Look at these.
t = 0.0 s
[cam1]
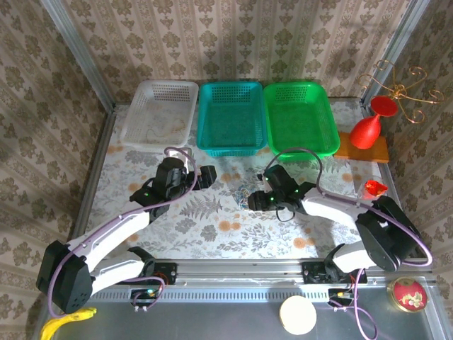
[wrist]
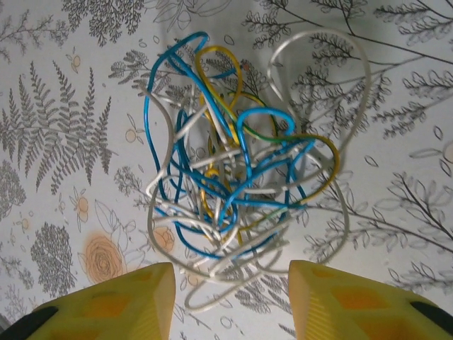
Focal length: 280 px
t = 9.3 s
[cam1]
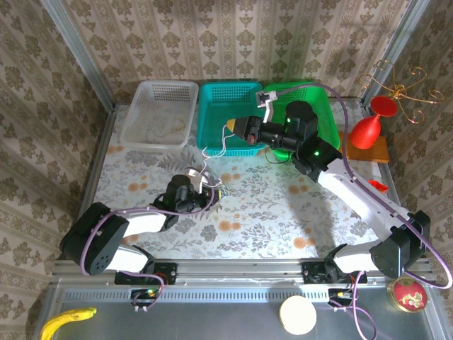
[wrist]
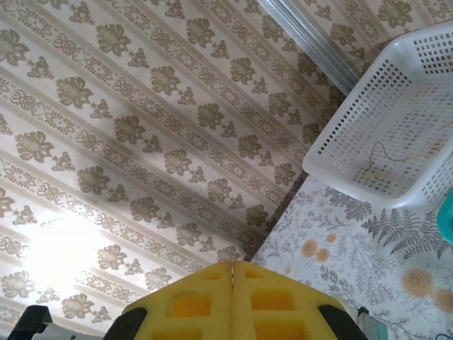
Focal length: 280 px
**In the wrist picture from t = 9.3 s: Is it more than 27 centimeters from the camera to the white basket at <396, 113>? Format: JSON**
{"estimate": true}

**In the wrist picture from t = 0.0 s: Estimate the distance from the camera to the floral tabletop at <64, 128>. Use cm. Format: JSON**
{"estimate_cm": 20.0}

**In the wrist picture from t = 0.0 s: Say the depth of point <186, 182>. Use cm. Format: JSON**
{"estimate_cm": 14.6}

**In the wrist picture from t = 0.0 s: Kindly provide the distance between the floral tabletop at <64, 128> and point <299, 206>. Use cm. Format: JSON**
{"estimate_cm": 17.8}

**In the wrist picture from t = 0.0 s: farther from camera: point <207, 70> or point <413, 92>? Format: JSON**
{"estimate": "point <207, 70>"}

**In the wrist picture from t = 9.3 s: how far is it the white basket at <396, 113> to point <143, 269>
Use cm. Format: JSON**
{"estimate_cm": 70.0}

